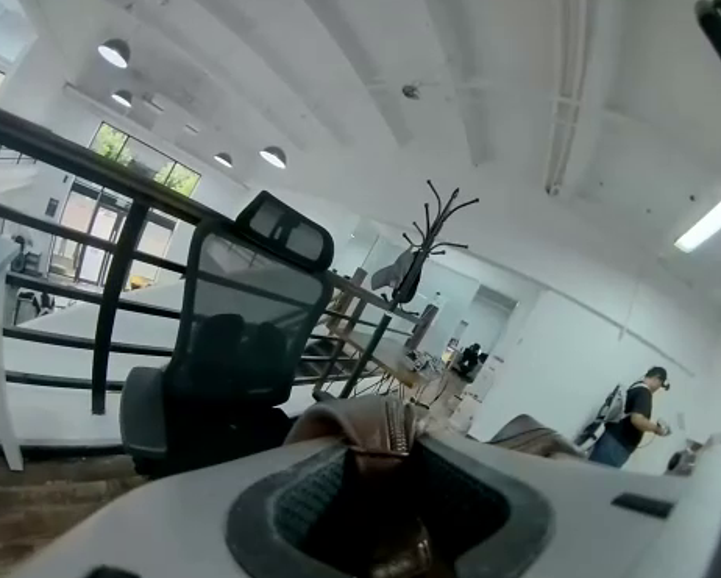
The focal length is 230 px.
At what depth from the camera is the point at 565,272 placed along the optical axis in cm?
223.7

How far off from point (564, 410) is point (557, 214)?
242.7cm

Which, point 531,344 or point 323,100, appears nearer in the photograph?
point 531,344

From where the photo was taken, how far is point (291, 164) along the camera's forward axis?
17.036 ft

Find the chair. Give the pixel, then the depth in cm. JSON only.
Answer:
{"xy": [230, 360], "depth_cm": 67.0}

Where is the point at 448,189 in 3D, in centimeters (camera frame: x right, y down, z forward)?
(129.5, -151.5, 328.7)

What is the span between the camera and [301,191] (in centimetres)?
483.9

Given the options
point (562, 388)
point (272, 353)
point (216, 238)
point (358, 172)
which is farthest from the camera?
point (358, 172)

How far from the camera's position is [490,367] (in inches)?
129.62

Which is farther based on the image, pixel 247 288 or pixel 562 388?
pixel 562 388

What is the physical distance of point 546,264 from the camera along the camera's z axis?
2.376 metres

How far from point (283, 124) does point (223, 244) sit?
4.791 meters

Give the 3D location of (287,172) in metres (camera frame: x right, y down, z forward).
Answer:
(-1.703, -2.720, 5.201)

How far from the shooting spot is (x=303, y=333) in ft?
2.780

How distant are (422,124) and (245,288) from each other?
3.640m

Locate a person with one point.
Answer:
[635, 414]

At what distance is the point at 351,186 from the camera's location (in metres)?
4.218

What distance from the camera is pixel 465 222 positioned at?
3.052m

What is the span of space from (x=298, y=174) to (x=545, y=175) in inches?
182.57
